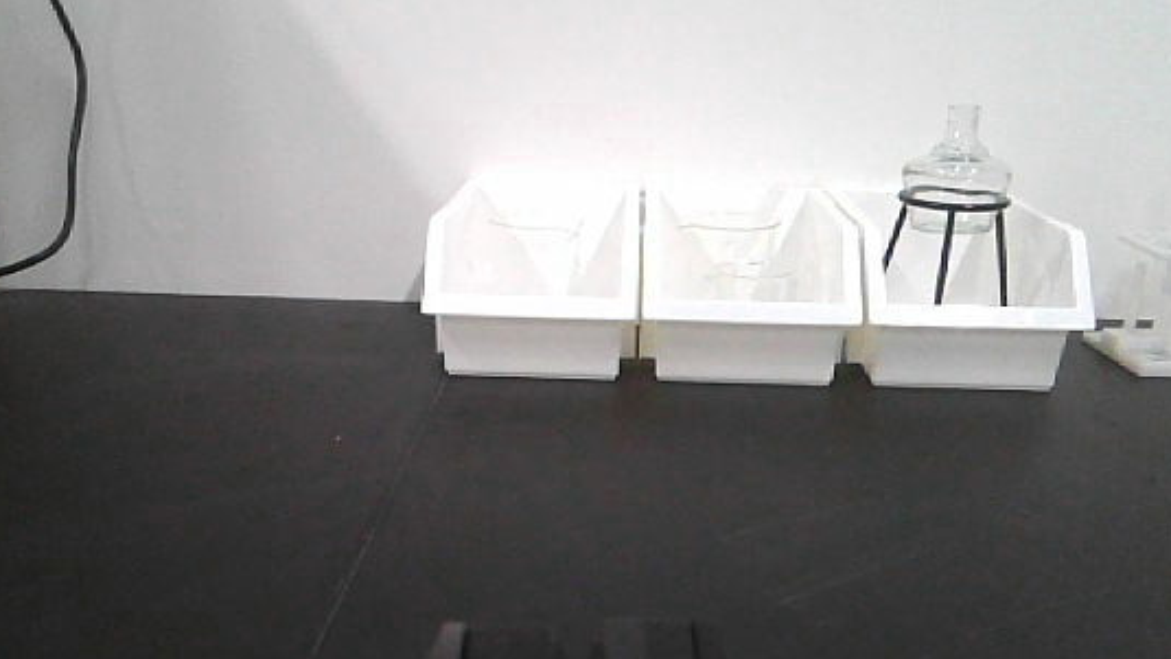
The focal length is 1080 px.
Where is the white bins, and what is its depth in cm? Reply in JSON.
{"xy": [747, 283], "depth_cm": 90.6}
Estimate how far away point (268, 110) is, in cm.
92.1
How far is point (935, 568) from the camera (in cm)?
53.8
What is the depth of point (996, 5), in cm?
86.9
